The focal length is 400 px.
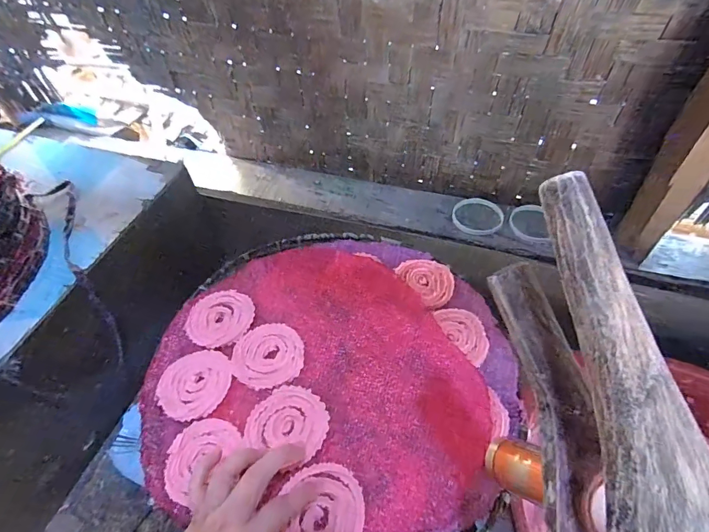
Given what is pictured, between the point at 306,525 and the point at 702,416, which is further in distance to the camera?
the point at 702,416

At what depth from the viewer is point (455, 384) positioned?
421 millimetres

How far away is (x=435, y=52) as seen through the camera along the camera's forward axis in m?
0.580

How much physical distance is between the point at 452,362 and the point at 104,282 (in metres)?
0.468

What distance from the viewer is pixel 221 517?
30.9cm

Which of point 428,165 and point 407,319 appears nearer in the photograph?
point 407,319

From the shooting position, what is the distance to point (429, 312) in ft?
1.555

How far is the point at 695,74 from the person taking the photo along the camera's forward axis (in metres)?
0.503

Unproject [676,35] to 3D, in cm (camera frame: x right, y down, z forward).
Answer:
(38.1, -27.3, 47.9)

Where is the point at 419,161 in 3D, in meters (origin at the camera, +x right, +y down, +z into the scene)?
(0.121, -0.196, 0.754)

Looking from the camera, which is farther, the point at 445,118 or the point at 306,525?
the point at 445,118

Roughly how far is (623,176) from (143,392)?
731mm

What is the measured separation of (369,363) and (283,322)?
0.115 metres

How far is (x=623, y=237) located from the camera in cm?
65.7

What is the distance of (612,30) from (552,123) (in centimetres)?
14.0

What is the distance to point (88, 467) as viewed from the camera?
590mm

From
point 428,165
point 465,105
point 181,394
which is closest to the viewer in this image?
point 181,394

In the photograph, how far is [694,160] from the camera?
0.499 metres

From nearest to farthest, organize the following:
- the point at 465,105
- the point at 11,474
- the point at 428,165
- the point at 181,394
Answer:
the point at 181,394
the point at 11,474
the point at 465,105
the point at 428,165

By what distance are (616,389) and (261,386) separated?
33.9 centimetres

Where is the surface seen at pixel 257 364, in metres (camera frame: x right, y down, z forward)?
(-0.107, 0.108, 0.444)

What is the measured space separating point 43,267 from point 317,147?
48.8cm

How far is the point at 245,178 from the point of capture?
835mm
